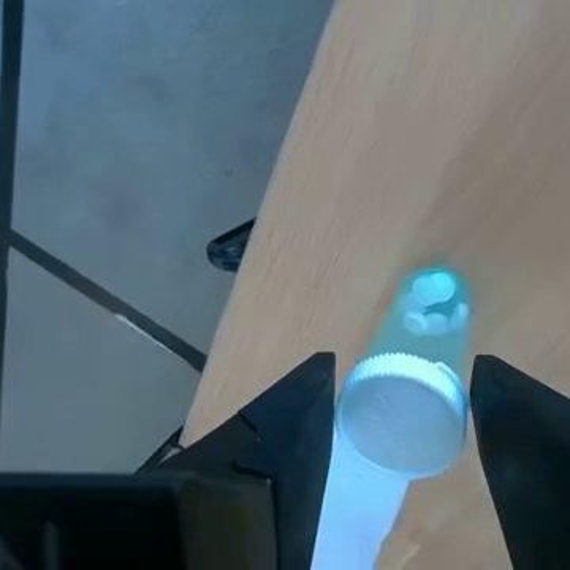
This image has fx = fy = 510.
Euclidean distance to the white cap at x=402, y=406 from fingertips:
1.3 cm
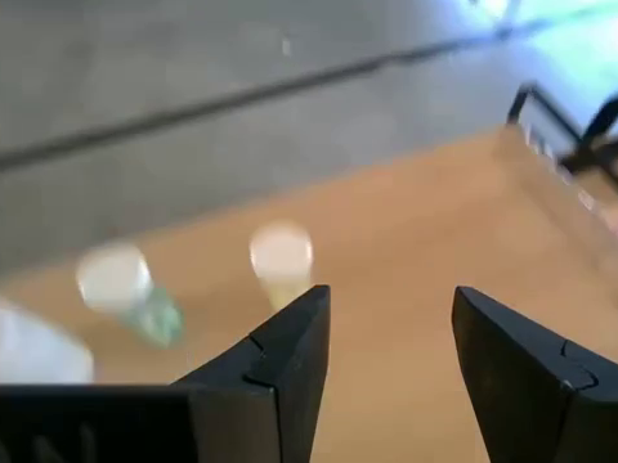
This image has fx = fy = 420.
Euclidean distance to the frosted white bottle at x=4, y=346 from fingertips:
15.9 cm
